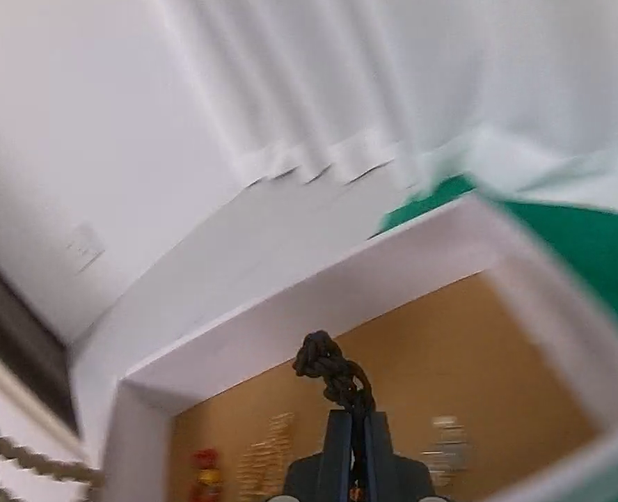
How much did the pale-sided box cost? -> I can't tell from the photo what the box cost.
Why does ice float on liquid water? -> Ice floats because water expands as it freezes, making ice less dense than liquid water.
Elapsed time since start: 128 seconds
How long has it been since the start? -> It has been 128 seconds since the start.
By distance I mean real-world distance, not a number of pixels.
Report the point-to-point distance between the spot at pixel (215, 189) and the spot at pixel (575, 219). Tell me briefly. -> Estimated: 85.8 centimeters.
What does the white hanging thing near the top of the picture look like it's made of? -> Thin fabric
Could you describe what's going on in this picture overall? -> A gripper holds a dark, knotted cord-like object over an open, pale-sided box with a brown bottom. A few small, blurry items lie in the box, including something red and yellow and something tan. Behind it are a white wall, pale drapery and some green material.
Is the spot at pixel (451, 85) in front of the spot at pixel (215, 189), as seen from the camera? Reply YES or NO. -> YES
How much distance lies between the white box near (236, 376) and the spot at pixel (534, 295), point to point? Tell me briefly. -> They're about 35.4 centimeters apart.
